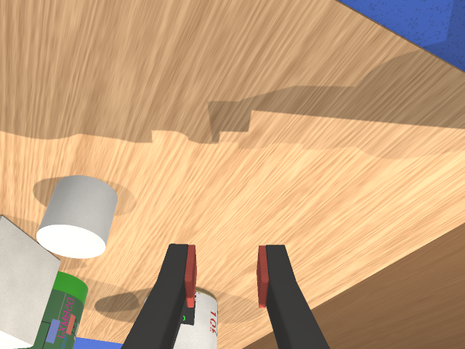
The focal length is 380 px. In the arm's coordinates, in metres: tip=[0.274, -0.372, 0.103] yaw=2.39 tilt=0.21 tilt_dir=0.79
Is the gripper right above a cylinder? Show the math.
Cylinder: pixel (78, 217)
Spot straight below the gripper: (229, 126)
Offset right in the image: about -0.076 m
Offset up in the image: about -0.040 m
Image right, in the arm's axes = (cos(yaw), sin(yaw)) = (cos(2.39), sin(2.39)) = (-0.731, 0.683)
Image up, in the arm's axes = (-sin(yaw), cos(yaw)) = (-0.683, -0.731)
Move = offset right * image right + offset up * image up = -0.076 * (-0.731, 0.683) + (-0.040) * (-0.683, -0.731) = (0.083, -0.023) m
New position = tip + move = (0.274, -0.372) + (0.083, -0.023) = (0.357, -0.395) m
Distance to move = sqrt(0.083^2 + (-0.023)^2) = 0.086 m
Lined up (within 0.02 m)? 0.086 >= 0.02, so no
